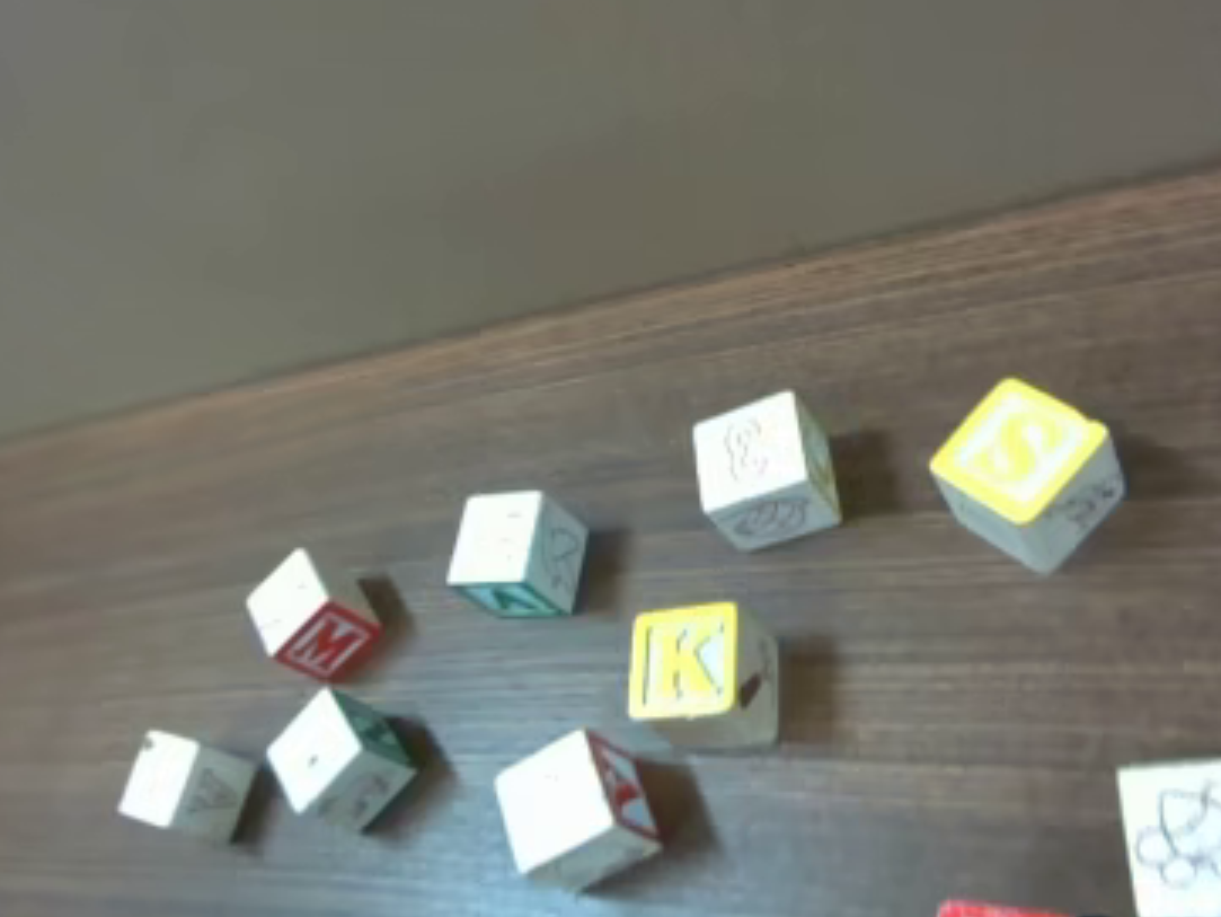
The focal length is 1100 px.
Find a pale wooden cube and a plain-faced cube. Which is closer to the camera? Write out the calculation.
Pale wooden cube: at (343, 766), depth ≈ 33.6 cm
Plain-faced cube: at (583, 837), depth ≈ 27.9 cm
Compare the depths: 27.9 < 33.6
Closer: plain-faced cube
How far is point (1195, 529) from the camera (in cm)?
25.8
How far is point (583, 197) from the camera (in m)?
0.36
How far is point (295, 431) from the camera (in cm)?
47.1
